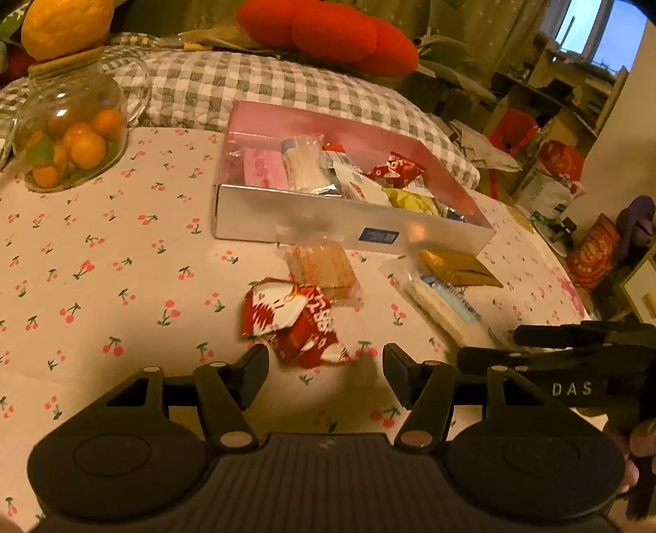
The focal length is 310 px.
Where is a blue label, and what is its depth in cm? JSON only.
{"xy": [370, 234], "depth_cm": 23.5}
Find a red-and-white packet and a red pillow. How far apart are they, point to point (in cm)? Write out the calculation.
Red-and-white packet: at (292, 315), depth ~ 15.6 cm
Red pillow: at (331, 32), depth ~ 36.1 cm
Difference across the image ~ 40.4 cm
Depth difference = 36.1 - 15.6 = 20.5 cm
Distance = sqrt(difference across the image**2 + depth difference**2) = sqrt(40.4**2 + 20.5**2) = 45.3 cm
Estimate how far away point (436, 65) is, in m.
1.351
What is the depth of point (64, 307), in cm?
14.0
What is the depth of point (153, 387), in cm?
7.5
